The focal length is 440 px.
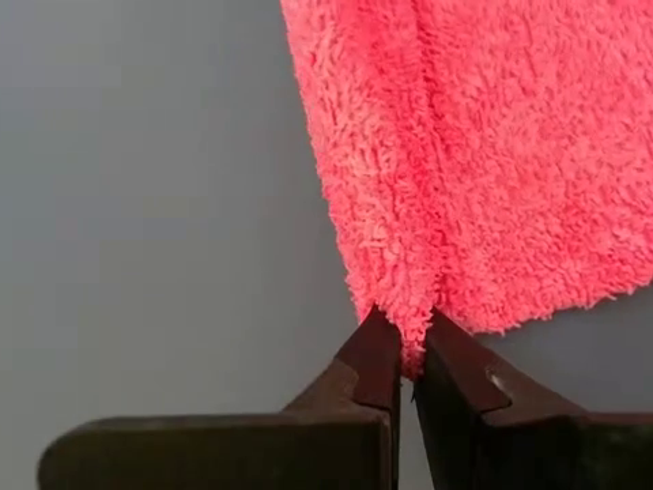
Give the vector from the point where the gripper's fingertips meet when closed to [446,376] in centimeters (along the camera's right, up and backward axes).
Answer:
(0.0, -0.1, 3.9)

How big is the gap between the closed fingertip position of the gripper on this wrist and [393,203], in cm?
3.1

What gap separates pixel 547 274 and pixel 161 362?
0.439 ft

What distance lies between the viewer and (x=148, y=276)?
17.4 cm

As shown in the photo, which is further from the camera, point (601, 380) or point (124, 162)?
point (124, 162)

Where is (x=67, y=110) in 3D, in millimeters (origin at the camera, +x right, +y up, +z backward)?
(-119, 62, -214)

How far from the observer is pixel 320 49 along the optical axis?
0.383 ft

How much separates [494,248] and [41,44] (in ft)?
0.796

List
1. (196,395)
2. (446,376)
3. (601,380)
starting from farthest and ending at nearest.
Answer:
(196,395), (601,380), (446,376)

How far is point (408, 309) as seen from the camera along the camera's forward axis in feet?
0.324

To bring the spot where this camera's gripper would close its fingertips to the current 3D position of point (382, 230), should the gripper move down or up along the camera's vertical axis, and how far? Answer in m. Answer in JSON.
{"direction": "up", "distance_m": 0.024}

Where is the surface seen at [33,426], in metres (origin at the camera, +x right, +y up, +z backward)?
(-0.115, -0.072, -0.182)

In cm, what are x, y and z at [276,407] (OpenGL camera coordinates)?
(-1.6, -5.2, -14.3)

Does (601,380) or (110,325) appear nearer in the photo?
(601,380)

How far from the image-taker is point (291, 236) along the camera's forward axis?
153 mm

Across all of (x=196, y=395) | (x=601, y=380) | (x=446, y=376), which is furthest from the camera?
(x=196, y=395)

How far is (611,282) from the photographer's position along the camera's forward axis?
0.107m

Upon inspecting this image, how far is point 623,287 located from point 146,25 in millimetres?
215

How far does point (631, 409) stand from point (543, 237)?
48 mm

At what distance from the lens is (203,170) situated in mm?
174

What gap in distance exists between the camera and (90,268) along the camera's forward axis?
0.188m

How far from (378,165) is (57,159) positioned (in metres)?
0.168

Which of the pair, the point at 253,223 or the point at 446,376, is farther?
the point at 253,223

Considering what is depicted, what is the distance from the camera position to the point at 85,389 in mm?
176

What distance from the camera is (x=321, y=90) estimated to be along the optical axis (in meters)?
0.116

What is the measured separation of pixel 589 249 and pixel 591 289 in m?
0.010

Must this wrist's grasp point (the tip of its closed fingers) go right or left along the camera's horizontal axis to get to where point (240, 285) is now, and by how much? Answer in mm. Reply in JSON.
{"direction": "left", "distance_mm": 49}
